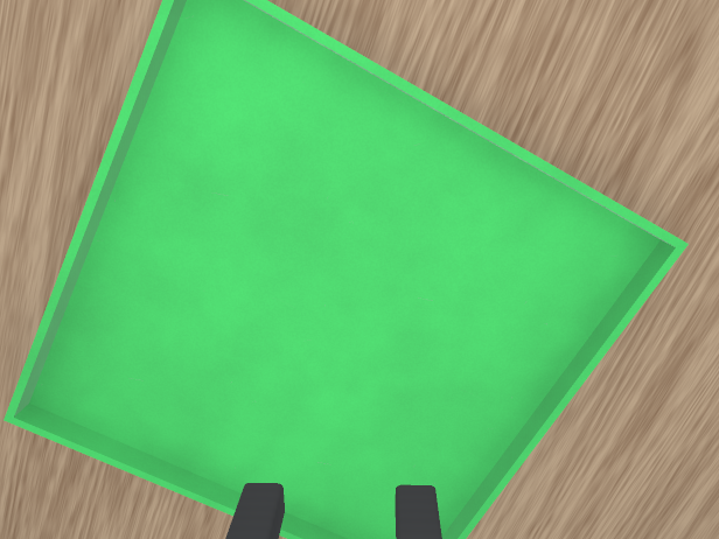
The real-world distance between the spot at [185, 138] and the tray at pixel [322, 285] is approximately 0.077 meters.
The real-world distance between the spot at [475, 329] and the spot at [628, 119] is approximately 0.100 meters.
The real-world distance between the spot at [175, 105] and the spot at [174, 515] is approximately 0.191 meters.
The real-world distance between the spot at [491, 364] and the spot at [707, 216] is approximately 0.104 meters.
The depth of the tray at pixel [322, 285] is 0.221 meters.
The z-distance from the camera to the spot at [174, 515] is 0.262 meters.
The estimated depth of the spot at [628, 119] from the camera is 0.203 meters.
